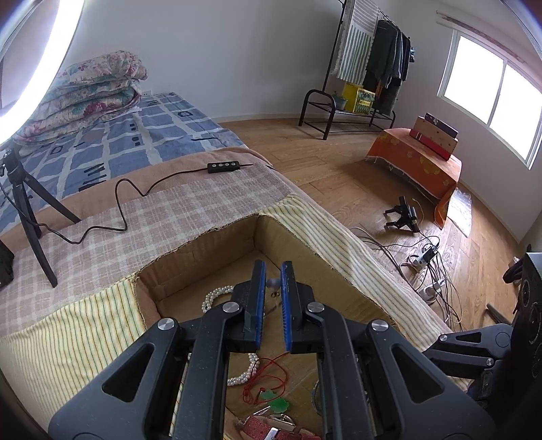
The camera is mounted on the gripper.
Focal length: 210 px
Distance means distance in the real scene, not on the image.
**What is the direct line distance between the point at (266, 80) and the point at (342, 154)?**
0.90 meters.

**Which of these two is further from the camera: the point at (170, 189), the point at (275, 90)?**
The point at (275, 90).

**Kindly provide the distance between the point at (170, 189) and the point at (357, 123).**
2.64 meters.

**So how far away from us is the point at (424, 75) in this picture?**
1.74 meters.

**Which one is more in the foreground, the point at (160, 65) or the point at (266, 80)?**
The point at (160, 65).

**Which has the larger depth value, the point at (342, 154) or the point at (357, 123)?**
The point at (357, 123).

